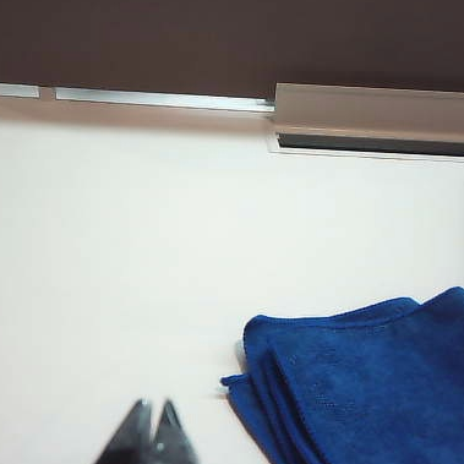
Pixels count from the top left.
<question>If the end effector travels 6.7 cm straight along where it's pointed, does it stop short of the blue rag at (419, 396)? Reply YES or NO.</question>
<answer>YES</answer>
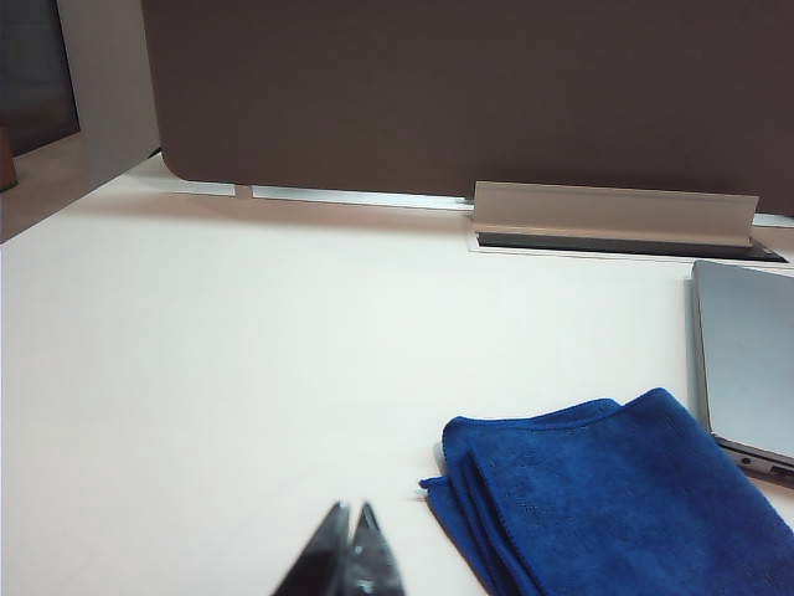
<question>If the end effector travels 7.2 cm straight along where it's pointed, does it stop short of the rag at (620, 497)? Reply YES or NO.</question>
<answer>YES</answer>
